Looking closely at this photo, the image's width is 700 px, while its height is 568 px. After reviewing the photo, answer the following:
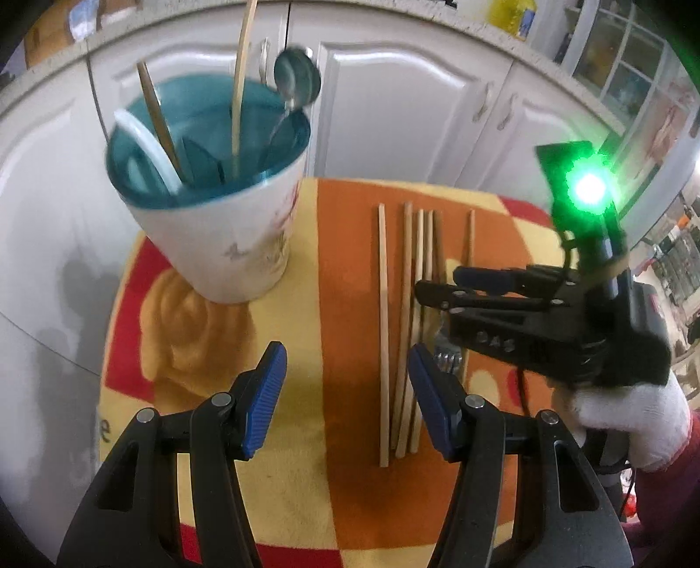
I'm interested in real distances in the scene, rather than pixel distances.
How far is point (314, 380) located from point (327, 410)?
0.88 inches

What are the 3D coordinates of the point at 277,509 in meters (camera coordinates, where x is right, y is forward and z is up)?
(-0.045, 0.125, -0.145)

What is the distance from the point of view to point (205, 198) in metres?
0.10

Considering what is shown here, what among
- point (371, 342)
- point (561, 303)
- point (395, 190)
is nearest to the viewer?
point (561, 303)

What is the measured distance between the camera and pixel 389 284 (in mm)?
229

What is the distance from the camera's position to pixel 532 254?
0.941 ft

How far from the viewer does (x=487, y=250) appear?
0.27 m

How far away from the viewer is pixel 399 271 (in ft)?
0.78

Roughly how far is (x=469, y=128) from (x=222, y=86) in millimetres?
557

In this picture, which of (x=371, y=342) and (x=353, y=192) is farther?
(x=353, y=192)

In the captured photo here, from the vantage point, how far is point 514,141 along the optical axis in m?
0.51

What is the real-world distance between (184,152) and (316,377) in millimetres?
188

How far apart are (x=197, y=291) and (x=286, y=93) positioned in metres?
0.16

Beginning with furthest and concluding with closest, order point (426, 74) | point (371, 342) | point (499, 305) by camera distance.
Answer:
1. point (426, 74)
2. point (371, 342)
3. point (499, 305)

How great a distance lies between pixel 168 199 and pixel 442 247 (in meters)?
0.24

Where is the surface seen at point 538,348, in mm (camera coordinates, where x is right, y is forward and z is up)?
(82, 92, -27)

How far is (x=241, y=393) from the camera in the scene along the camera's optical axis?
8.1 centimetres

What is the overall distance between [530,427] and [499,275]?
0.15m

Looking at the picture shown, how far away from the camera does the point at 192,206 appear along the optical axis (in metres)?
0.10

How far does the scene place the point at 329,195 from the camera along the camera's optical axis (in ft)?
0.91

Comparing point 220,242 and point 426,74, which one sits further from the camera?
point 426,74

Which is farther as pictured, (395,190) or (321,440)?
(395,190)

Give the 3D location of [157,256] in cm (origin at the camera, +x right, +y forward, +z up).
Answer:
(-17.9, 20.8, 2.8)
